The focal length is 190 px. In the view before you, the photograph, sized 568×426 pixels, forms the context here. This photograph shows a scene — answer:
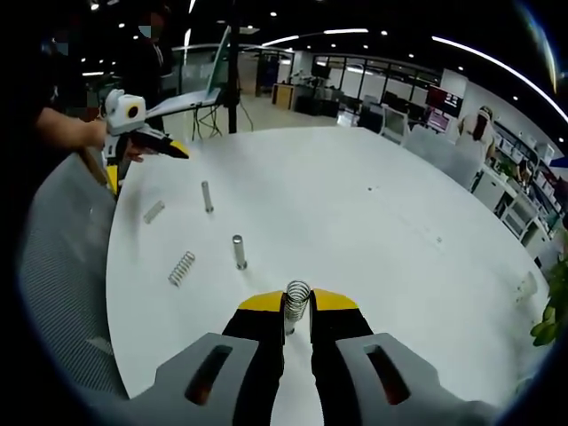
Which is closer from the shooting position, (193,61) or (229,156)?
(229,156)

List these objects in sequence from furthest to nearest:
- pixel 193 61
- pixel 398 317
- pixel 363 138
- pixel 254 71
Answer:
pixel 254 71, pixel 193 61, pixel 363 138, pixel 398 317

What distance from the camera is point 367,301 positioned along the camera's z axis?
218 millimetres

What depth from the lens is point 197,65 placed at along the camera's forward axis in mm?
3595

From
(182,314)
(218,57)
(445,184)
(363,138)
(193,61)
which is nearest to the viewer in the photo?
(182,314)

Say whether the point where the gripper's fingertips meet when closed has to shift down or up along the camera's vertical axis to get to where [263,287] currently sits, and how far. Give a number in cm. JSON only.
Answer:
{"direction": "down", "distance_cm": 3.9}

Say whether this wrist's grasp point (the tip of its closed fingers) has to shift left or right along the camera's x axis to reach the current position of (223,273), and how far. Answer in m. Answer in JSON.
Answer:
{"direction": "left", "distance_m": 0.096}

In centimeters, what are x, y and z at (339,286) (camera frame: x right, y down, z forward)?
(6.4, 10.5, 23.5)

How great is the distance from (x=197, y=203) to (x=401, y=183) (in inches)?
21.92

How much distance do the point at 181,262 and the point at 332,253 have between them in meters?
0.225

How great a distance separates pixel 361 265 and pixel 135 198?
47.7 centimetres

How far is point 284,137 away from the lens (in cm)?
67.4

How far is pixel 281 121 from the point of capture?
12.830 ft

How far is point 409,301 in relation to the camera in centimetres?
21.6

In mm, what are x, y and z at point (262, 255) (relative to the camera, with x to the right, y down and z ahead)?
(-43, 66, 262)

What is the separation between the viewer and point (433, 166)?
76.5 centimetres

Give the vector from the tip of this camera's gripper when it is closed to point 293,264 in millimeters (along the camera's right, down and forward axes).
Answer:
(-3, 16, 132)

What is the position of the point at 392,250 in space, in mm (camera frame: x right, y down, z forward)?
(178, 74, 295)

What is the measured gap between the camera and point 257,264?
0.250 meters

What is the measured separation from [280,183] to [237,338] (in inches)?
14.81

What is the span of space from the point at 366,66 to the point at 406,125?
441.3 centimetres

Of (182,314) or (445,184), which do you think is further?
(445,184)

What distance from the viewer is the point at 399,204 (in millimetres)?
415

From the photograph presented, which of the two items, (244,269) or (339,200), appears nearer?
(244,269)

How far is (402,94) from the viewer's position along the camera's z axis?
416.5cm

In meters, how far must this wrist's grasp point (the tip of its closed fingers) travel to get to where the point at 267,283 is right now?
0.115

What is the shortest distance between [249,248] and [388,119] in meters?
2.666
